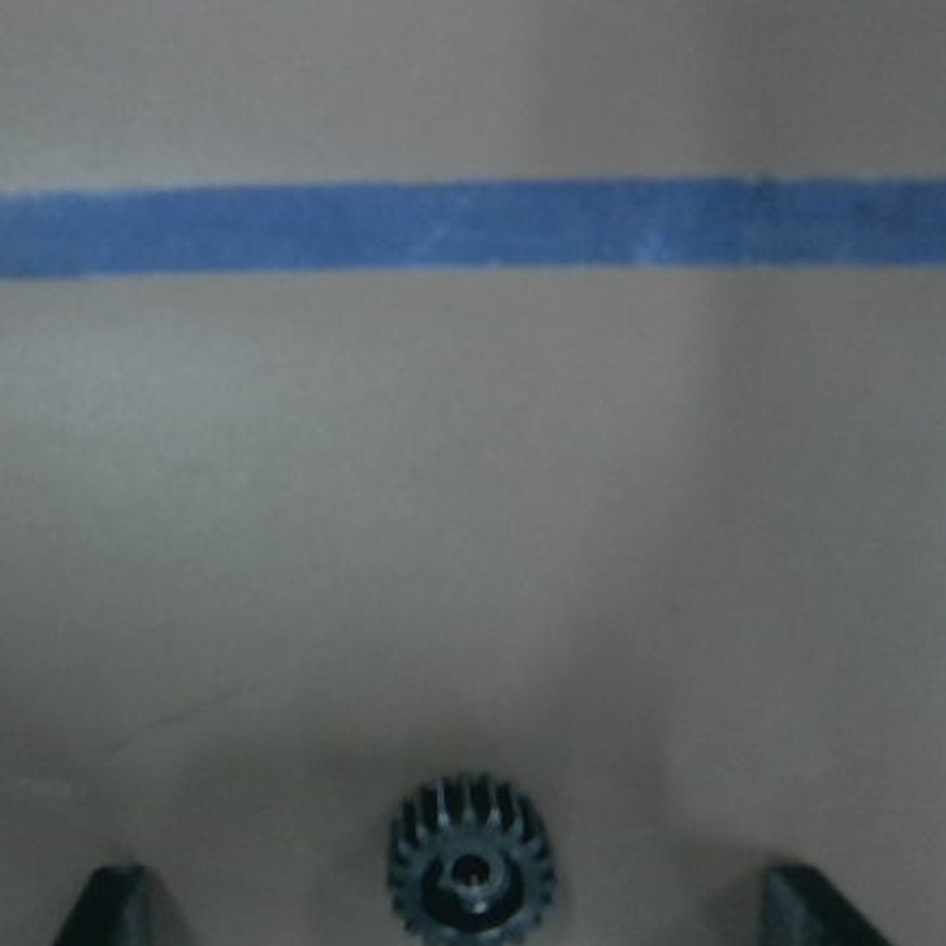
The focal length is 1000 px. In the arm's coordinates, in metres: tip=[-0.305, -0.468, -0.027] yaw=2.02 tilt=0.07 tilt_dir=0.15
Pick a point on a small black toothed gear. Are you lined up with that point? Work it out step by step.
Small black toothed gear: at (473, 871)
Where the gripper would land: (447, 883)
Gap right in the image: about 0.002 m
Gap up in the image: about 0.014 m
Image right, in the arm's axes = (cos(yaw), sin(yaw)) = (cos(2.02), sin(2.02)) = (-0.434, 0.901)
Image up, in the arm's axes = (-sin(yaw), cos(yaw)) = (-0.901, -0.434)
Move = gap right * image right + gap up * image up = 0.002 * (-0.434, 0.901) + 0.014 * (-0.901, -0.434) = (-0.013, -0.004) m
Goal = tip + move = (-0.305, -0.468) + (-0.013, -0.004) = (-0.318, -0.472) m
Distance to move = sqrt((-0.013)^2 + (-0.004)^2) = 0.014 m
Lined up (within 0.02 m)? 0.014 < 0.02, so yes
